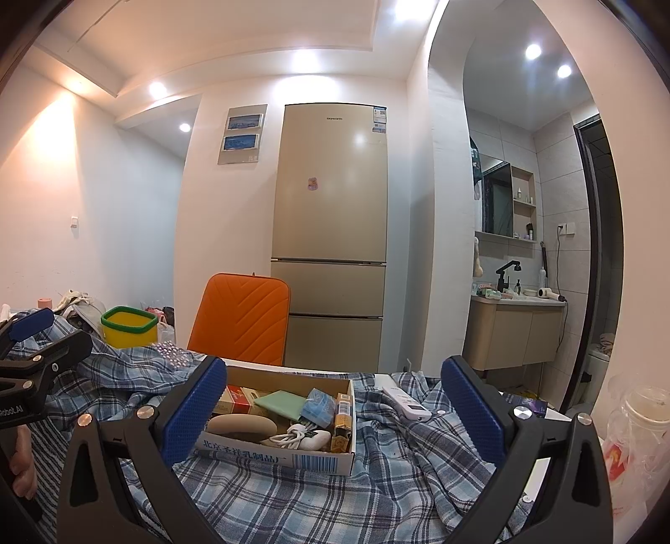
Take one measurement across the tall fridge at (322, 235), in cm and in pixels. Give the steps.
Actual size ~ 50.9 cm
Edge pixels: (273, 233), (386, 239)
Apparent size = sqrt((386 - 273)**2 + (239 - 233)**2) = 113 px
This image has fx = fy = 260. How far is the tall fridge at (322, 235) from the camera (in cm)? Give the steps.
Distance from the camera = focal length * actual size / apparent size = 260 * 50.9 / 113 = 117.1 cm
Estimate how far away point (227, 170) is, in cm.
160.6
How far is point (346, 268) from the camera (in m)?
1.137
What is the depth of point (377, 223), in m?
1.123
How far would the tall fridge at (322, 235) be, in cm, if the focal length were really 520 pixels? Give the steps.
Distance from the camera = focal length * actual size / apparent size = 520 * 50.9 / 113 = 234.2 cm
